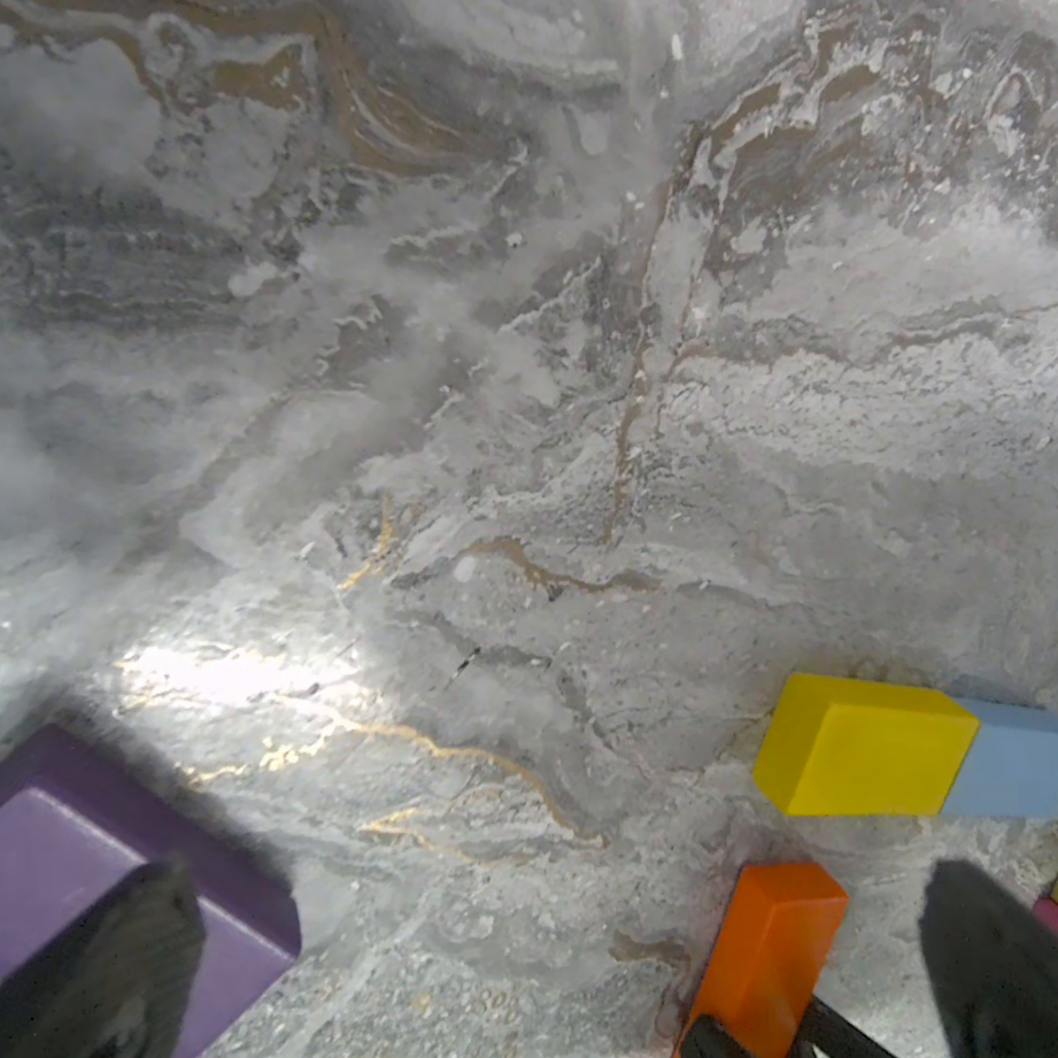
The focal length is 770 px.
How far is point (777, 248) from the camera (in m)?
0.161
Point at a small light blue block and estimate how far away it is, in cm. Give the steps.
Pixel: (1032, 748)
Opposite edges: (1011, 817), (1025, 708)
Span in pixels = √((1025 − 1011)² + (817 − 708)²) = 110 px
Real span ≈ 3.3 cm
Distance = focal length × real span ÷ span in pixels = 770 × 3.3 ÷ 110 = 23.1 cm
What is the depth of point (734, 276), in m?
0.158
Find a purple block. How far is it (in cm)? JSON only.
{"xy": [44, 834], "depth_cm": 12.0}
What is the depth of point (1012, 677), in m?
0.239
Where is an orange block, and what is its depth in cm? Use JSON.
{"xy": [787, 905], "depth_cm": 20.6}
